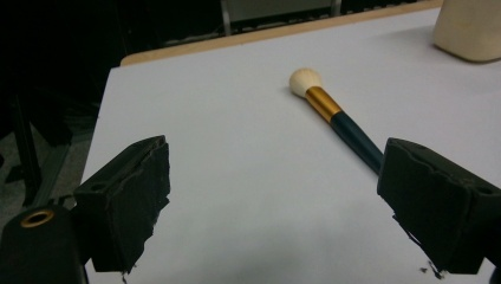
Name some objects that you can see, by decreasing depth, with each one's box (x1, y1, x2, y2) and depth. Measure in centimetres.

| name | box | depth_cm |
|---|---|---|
| beige container | [434, 0, 501, 62] | 29.6 |
| makeup brush | [289, 69, 383, 175] | 26.8 |

